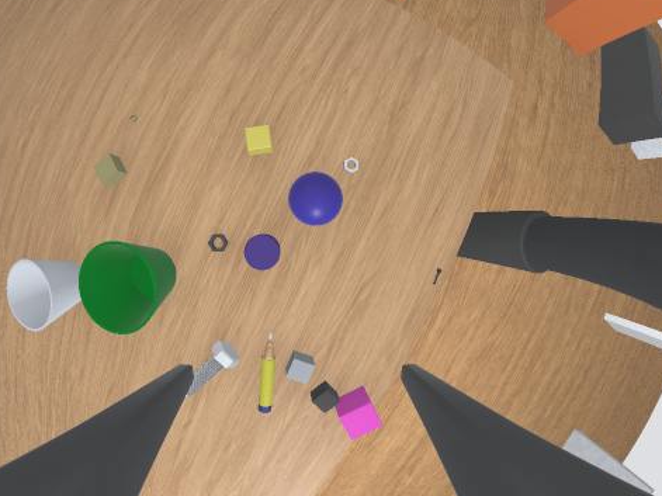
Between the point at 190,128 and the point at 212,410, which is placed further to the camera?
the point at 212,410

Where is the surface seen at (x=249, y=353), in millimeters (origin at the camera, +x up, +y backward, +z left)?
(-127, -353, 97)

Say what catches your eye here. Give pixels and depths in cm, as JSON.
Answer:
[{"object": "block", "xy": [300, 367], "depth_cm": 33.7}, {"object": "cup", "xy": [124, 284], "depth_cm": 30.3}, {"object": "bolt", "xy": [219, 360], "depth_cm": 31.7}, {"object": "marker", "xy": [267, 377], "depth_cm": 34.1}, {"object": "ball", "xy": [315, 198], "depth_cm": 29.5}, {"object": "cylinder", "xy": [262, 252], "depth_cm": 32.0}]

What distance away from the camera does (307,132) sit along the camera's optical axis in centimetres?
34.5

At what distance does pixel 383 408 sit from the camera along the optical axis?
1285mm

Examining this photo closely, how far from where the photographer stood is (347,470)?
1.291 m

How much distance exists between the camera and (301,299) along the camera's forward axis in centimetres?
35.7

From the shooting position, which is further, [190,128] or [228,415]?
[228,415]

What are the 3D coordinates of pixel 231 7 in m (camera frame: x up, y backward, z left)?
(0.323, -0.317, 0.120)

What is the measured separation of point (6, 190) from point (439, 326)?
1.459 meters

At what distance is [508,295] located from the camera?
52.78 inches

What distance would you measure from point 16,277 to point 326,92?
1.419 feet

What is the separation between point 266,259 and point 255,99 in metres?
0.189

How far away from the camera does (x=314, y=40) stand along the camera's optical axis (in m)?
0.337

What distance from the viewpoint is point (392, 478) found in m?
1.338

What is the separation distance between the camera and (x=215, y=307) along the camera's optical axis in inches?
13.50

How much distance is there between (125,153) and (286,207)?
212 millimetres
